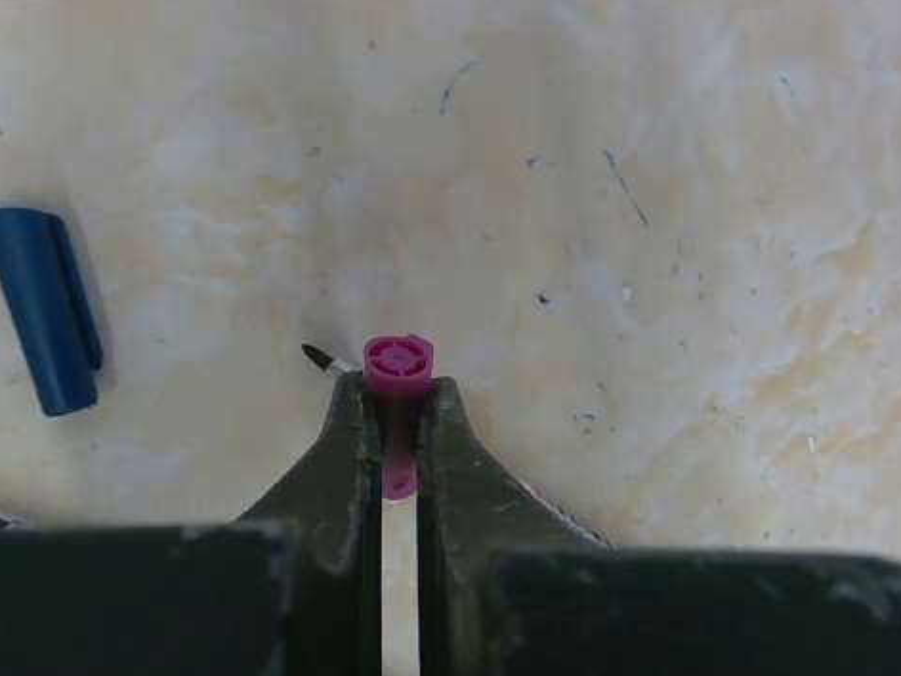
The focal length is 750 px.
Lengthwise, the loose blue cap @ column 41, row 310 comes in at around 4.1 centimetres.
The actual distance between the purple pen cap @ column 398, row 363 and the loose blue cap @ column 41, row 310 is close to 7.1 centimetres.
